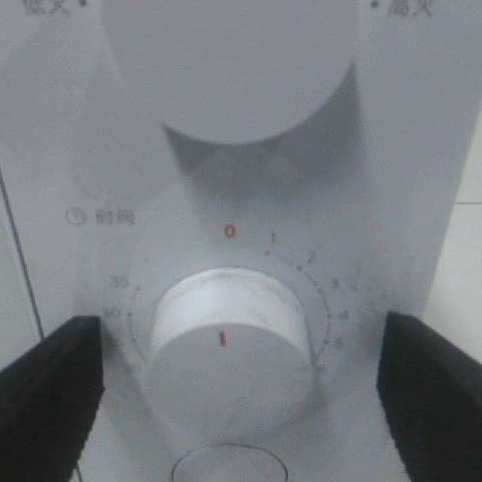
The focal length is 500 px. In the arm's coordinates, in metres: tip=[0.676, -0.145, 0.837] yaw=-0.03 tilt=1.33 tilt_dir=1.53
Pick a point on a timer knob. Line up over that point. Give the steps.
Timer knob: at (227, 351)
Where the gripper would land: (240, 350)
Offset right in the picture ≈ -0.004 m
Offset up in the picture ≈ -0.008 m
Picture right, in the arm's axes = (cos(yaw), sin(yaw)) = (cos(-0.03), sin(-0.03)) = (1.000, -0.030)
Picture up, in the arm's axes = (-sin(yaw), cos(yaw)) = (0.030, 1.000)
Move = offset right × picture right + offset up × picture up = -0.004 × (1.000, -0.030) + (-0.008) × (0.030, 1.000) = (-0.004, -0.008) m
Target = tip + move = (0.676, -0.145) + (-0.004, -0.008) = (0.672, -0.153) m
Length of the move = √((-0.004)² + (-0.008)²) = 0.009 m
Lined up before the move (within 0.02 m)? 0.009 < 0.02, so yes
